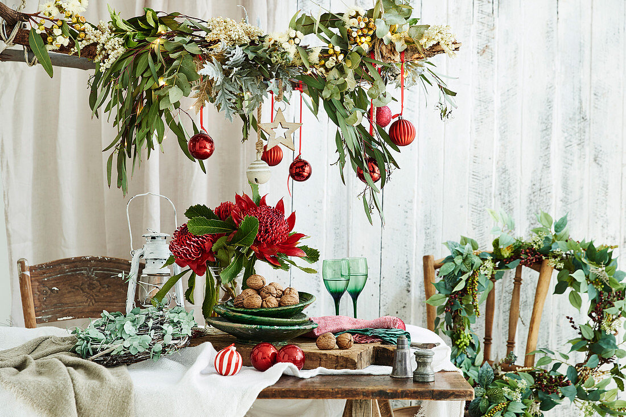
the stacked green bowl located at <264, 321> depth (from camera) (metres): 2.05
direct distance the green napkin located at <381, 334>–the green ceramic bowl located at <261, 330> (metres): 0.36
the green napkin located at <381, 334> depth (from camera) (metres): 2.18
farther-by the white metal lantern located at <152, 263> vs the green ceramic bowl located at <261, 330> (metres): 0.33
